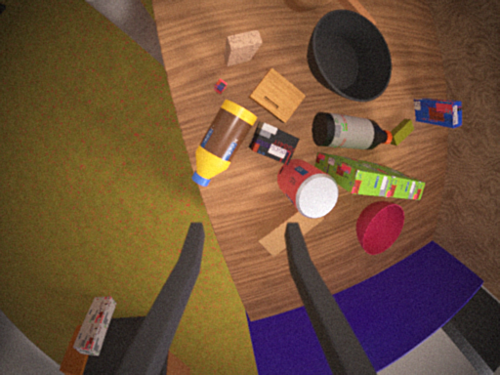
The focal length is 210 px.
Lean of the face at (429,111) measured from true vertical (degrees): 0
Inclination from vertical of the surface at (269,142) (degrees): 90
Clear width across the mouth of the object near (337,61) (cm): 16.1
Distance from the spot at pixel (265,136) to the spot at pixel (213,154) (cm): 8.7
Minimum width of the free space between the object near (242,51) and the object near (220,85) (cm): 3.3
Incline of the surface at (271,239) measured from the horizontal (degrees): 1
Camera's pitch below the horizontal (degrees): 68
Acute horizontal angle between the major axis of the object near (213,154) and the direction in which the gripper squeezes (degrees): 59
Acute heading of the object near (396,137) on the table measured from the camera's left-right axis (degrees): 37
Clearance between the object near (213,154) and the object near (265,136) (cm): 1.2
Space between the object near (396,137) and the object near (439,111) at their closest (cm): 3.9
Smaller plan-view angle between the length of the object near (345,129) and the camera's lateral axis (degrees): 2
